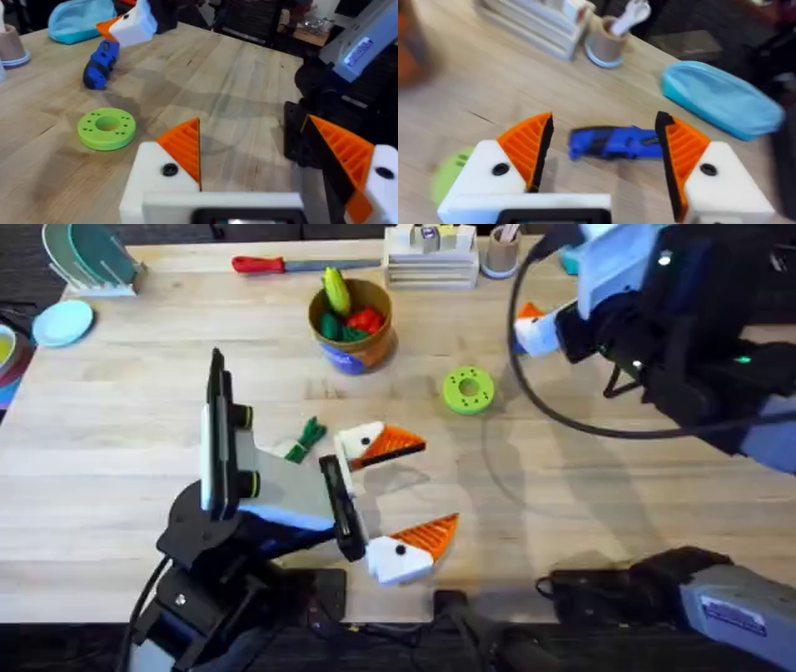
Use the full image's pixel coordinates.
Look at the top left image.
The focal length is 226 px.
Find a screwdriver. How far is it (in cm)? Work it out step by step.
Location: (99, 62)
Endpoints: (89, 59), (112, 69)
Size in pixels = sqrt((112 - 89)^2 + (69 - 59)^2) = 25 px
Physical size: about 5.4 cm
Distance = focal length * physical size / size in pixels = 226 * 5.4 / 25 = 48.8 cm
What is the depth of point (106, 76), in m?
0.478
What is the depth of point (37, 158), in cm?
31.5
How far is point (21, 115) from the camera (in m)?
0.372
